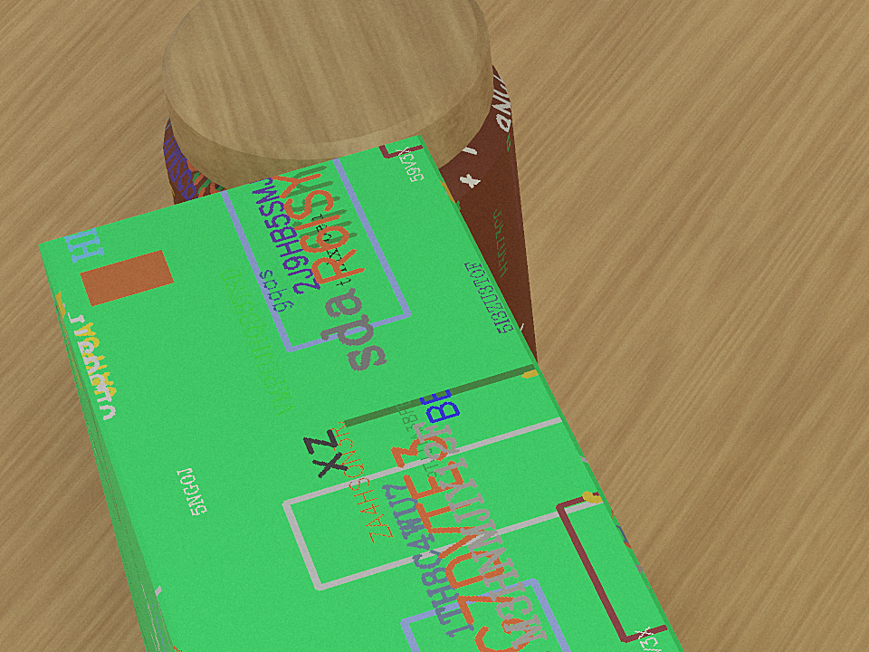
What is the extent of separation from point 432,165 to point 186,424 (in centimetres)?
5.9

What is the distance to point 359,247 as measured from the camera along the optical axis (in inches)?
16.03

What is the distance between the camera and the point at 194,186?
1.755ft

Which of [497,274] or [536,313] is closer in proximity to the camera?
[497,274]

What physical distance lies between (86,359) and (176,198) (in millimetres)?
150

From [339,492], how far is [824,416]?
0.999ft

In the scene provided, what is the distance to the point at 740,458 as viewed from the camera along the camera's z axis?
654mm

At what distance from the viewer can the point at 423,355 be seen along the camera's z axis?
1.280ft

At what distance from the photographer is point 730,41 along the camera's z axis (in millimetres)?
761

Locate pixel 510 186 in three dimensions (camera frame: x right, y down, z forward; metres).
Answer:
(0.015, -0.027, 0.546)

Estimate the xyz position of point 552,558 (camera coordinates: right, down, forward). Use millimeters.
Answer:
(15, 29, 362)

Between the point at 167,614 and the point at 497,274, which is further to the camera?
the point at 497,274

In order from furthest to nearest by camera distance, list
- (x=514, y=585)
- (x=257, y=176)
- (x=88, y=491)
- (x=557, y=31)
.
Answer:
(x=557, y=31) → (x=88, y=491) → (x=257, y=176) → (x=514, y=585)

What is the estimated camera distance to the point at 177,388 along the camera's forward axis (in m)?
0.390

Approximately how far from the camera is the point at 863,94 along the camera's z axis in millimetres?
740

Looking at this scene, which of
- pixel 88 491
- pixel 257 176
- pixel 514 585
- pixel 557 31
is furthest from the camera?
pixel 557 31

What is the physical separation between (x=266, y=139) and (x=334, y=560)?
16.4 centimetres

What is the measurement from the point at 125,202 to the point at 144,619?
0.311 meters

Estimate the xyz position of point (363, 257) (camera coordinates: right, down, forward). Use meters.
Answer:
(-0.010, -0.010, 0.405)

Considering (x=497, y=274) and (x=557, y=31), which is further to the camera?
(x=557, y=31)

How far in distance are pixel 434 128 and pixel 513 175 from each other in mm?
35

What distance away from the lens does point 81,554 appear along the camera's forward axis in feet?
2.141

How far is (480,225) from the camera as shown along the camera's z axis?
53.7 centimetres
